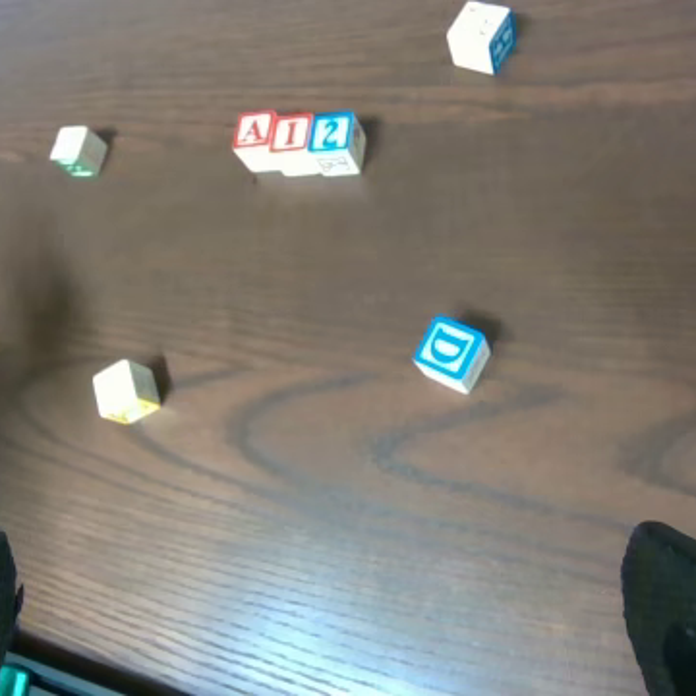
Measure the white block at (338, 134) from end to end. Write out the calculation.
Real size ≈ 4.0 cm
Edge pixels: (338, 113), (338, 174)
Size in pixels = 174 − 113 = 61 px
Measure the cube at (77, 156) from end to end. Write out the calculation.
Real size ≈ 4.1 cm
Edge pixels: (71, 175), (86, 129)
Size in pixels = √((86 − 71)² + (175 − 129)²) = 48 px
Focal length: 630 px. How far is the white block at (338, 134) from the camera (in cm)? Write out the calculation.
Depth = focal length × real size / size in pixels = 630 × 4.0 / 61 = 41.3 cm
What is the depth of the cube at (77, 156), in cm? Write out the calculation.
Depth = focal length × real size / size in pixels = 630 × 4.1 / 48 = 53.8 cm
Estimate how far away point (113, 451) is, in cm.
44.3
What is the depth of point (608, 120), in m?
0.377
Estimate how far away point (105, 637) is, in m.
0.401
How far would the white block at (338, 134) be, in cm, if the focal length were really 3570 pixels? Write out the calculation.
Depth = focal length × real size / size in pixels = 3570 × 4.0 / 61 = 234.1 cm
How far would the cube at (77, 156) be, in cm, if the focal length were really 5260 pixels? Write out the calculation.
Depth = focal length × real size / size in pixels = 5260 × 4.1 / 48 = 449.3 cm
